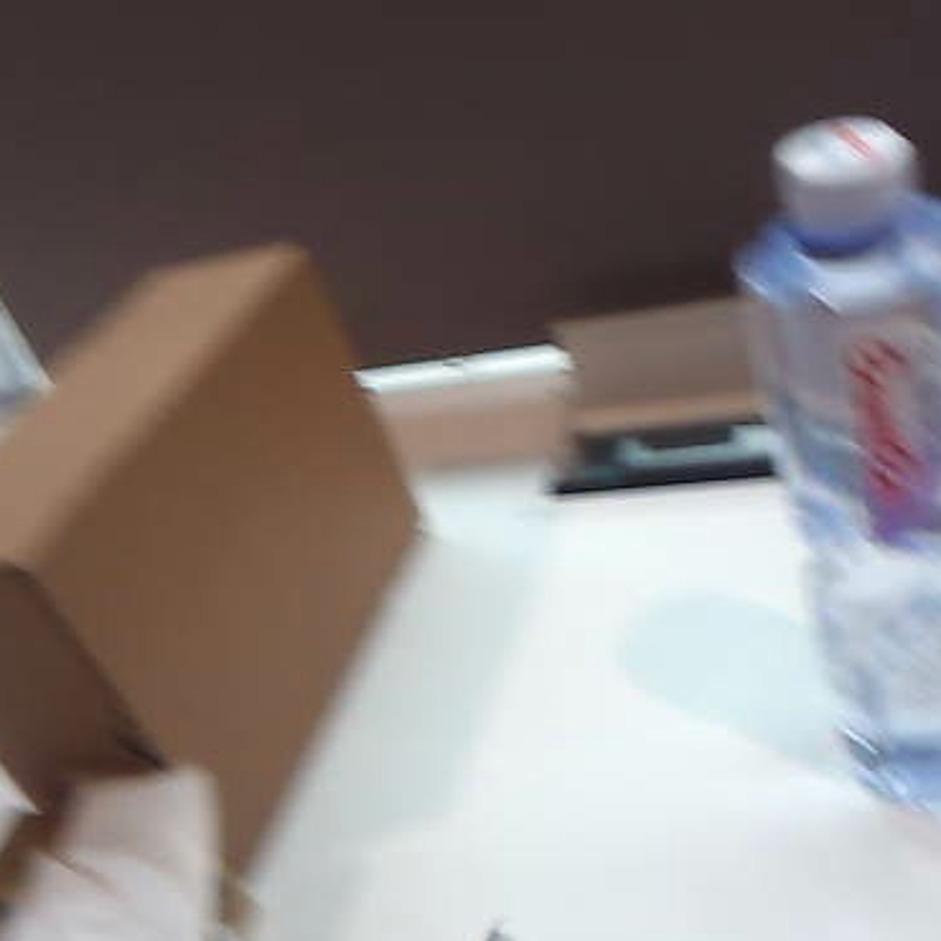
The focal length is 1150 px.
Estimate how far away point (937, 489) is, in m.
0.336
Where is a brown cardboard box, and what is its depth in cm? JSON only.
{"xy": [153, 576], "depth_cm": 44.0}
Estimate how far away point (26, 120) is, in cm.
72.2
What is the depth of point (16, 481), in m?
0.438
